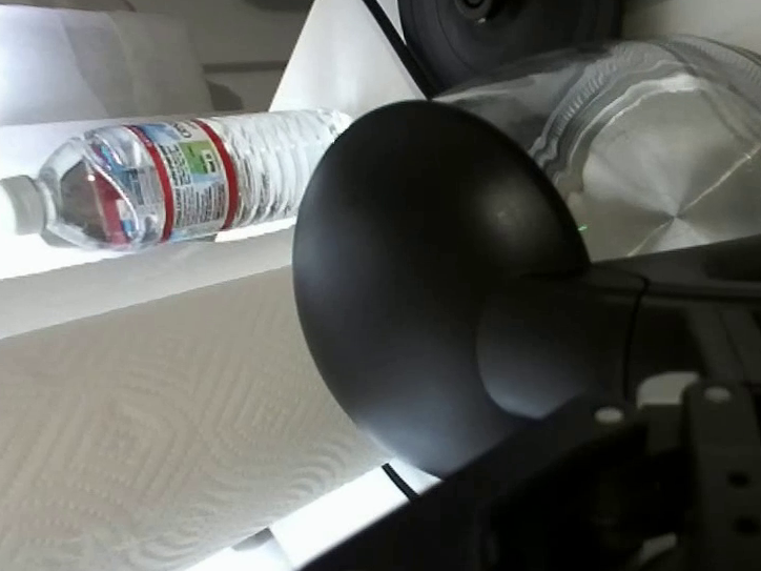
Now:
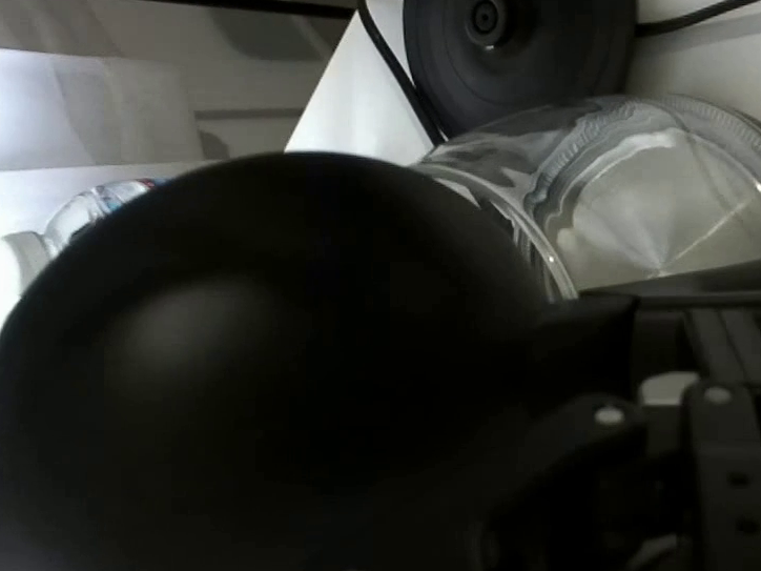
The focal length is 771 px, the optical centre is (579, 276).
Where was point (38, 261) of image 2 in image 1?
[32, 205]
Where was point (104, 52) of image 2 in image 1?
[113, 6]
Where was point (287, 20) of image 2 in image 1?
out of view
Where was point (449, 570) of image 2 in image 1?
on the gripper
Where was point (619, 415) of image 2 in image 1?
on the gripper
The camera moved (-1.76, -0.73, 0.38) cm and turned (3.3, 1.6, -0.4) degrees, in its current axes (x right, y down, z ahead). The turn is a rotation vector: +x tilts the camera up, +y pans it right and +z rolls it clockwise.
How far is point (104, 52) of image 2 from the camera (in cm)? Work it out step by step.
In image 1: (113, 6)
Lens distortion: small
Without the rotation = (113, 6) rotated by (-3.3, -1.6, 0.4) degrees = (94, 47)
Shift in x = 94 - 104 = -10 px
Pixels from centre = 94 - 579 = -485 px
Depth = (focal length · move right - pixels from centre · move ahead) / shift = (771 · (-1.76) - (-485) · 0.38) / (-10) = (-1356.96 - (-184.3)) / (-10) = -1172.66 / (-10) = 117.3 cm
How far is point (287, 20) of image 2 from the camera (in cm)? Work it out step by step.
In image 1: out of view, so can't triangulate
Depth by eye ≈ 171.8 cm
